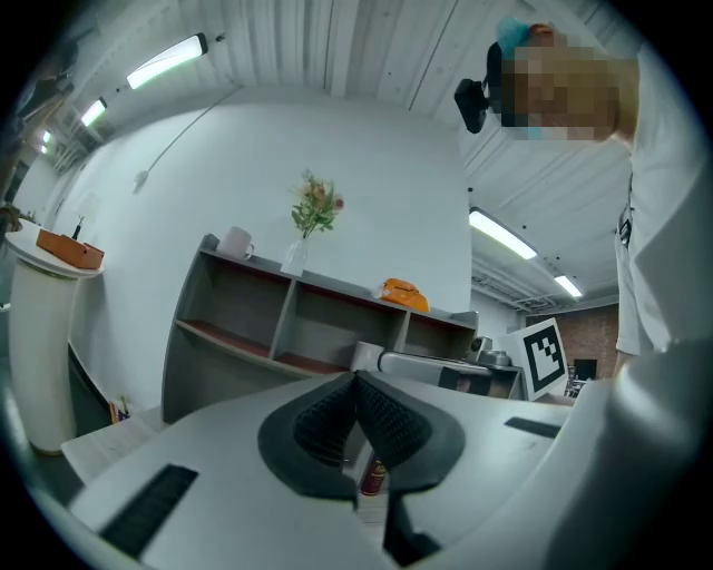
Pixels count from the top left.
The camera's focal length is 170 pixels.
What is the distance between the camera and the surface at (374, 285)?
Looks like 22.7 in.
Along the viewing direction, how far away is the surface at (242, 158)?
Estimated at 24.8 in.
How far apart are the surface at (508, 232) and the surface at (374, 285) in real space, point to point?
Approximately 68.8 in.
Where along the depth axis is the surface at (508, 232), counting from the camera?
It's roughly 52.3 in from the lens.
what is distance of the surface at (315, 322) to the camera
Approximately 20.5 in.
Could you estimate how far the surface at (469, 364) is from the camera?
The camera is 5.0 in from the surface at (469, 364).
